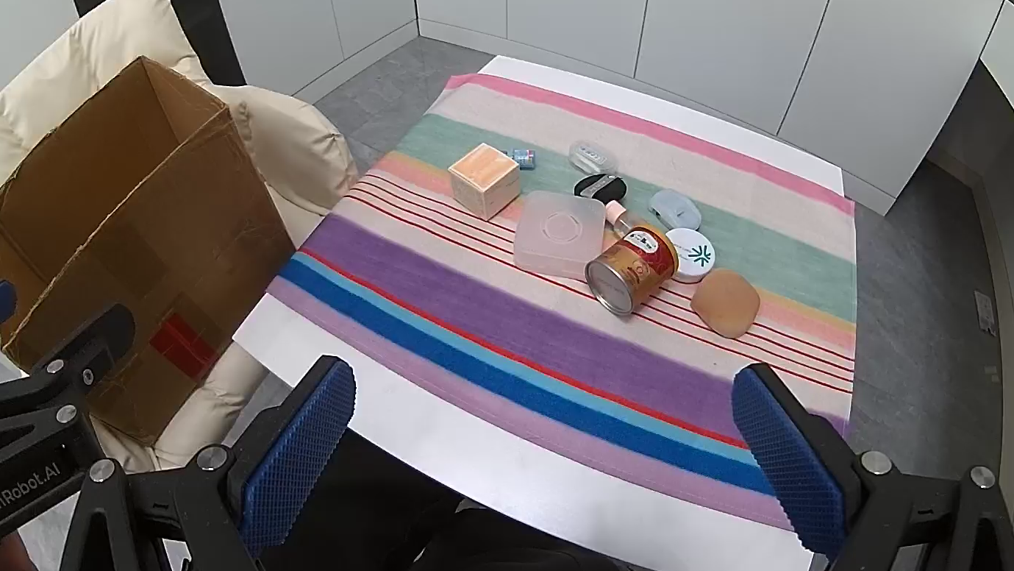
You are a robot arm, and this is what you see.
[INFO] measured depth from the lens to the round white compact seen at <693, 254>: 41.0cm
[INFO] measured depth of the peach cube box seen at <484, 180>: 42.1cm
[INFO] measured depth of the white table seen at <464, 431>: 31.6cm
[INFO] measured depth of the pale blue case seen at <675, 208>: 44.8cm
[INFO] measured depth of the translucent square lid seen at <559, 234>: 40.9cm
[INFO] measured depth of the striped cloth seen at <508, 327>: 37.4cm
